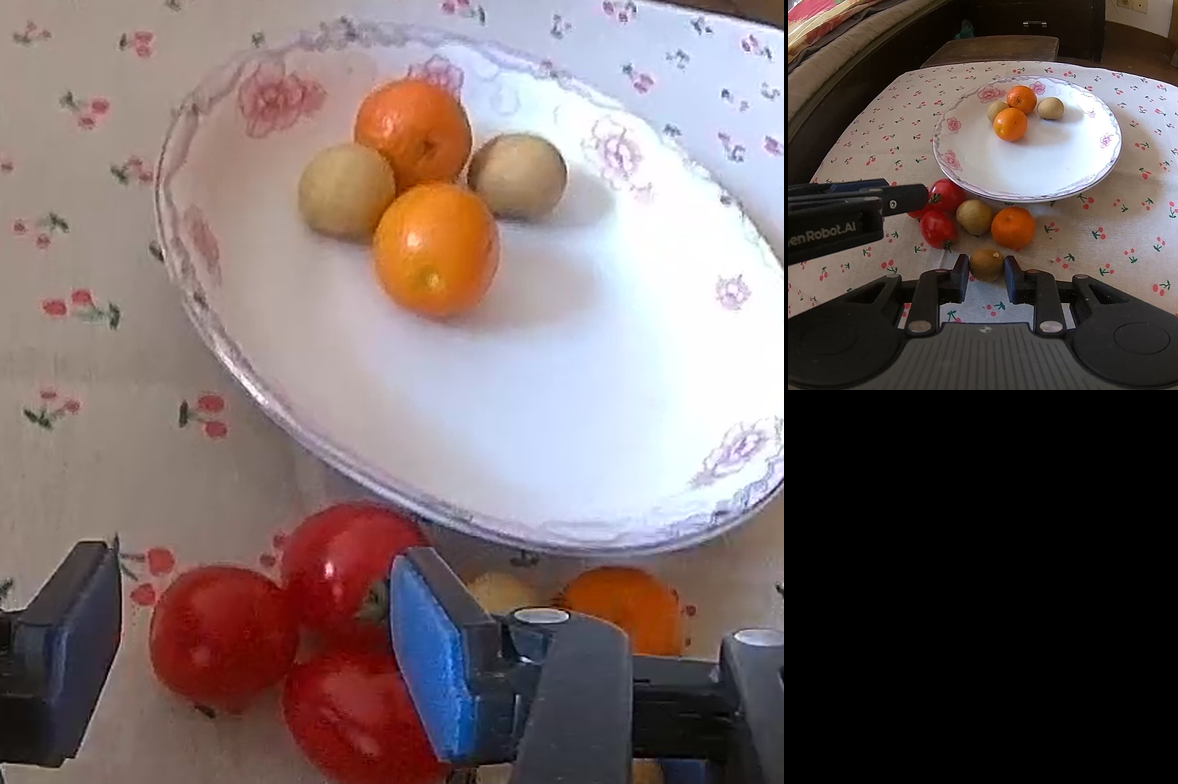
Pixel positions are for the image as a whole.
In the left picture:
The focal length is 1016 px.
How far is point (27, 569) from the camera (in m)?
0.20
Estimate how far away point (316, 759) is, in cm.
18.0
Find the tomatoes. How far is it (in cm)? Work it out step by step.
Pixel: (222, 634)
Endpoints: (184, 701), (261, 573)
Apparent size = sqrt((261 - 184)**2 + (701 - 573)**2) = 149 px
True size ~ 2.9 cm
Depth = focal length * true size / apparent size = 1016 * 2.9 / 149 = 19.8 cm
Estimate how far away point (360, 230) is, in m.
0.28
